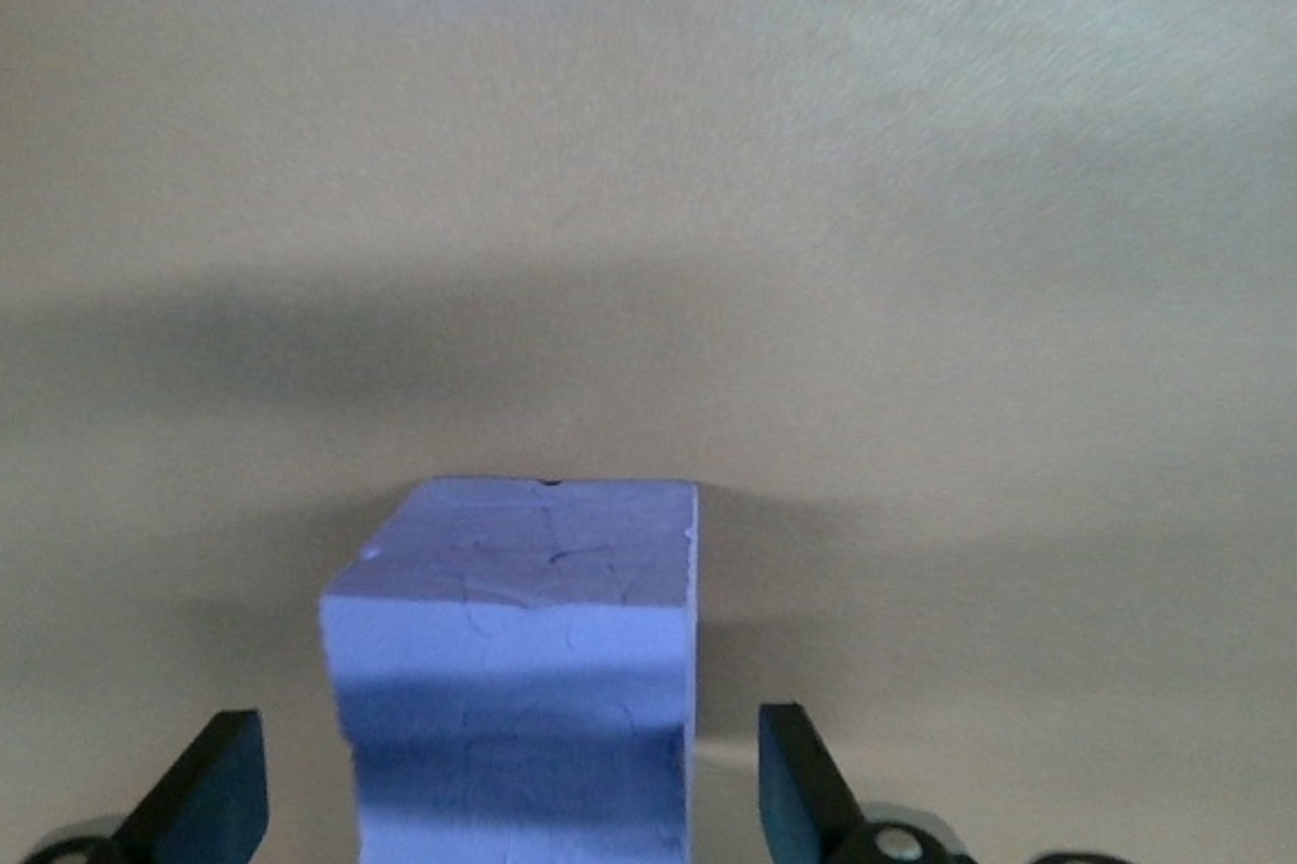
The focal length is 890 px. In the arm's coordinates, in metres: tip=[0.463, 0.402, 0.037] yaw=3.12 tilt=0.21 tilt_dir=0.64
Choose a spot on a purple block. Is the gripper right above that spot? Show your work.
Purple block: pixel (518, 707)
Where the gripper would land: (514, 721)
Offset right in the picture ≈ 0.006 m
Offset up in the picture ≈ 0.017 m
Picture right, in the arm's axes = (cos(yaw), sin(yaw)) = (cos(3.12), sin(3.12)) = (-1.000, 0.022)
Picture up, in the arm's axes = (-sin(yaw), cos(yaw)) = (-0.022, -1.000)
Move = offset right * picture right + offset up * picture up = 0.006 * (-1.000, 0.022) + 0.017 * (-0.022, -1.000) = (-0.006, -0.017) m
Goal = tip + move = (0.463, 0.402) + (-0.006, -0.017) = (0.457, 0.385) m
Distance to move = sqrt((-0.006)^2 + (-0.017)^2) = 0.018 m
Lined up (within 0.02 m)? 0.018 < 0.02, so yes
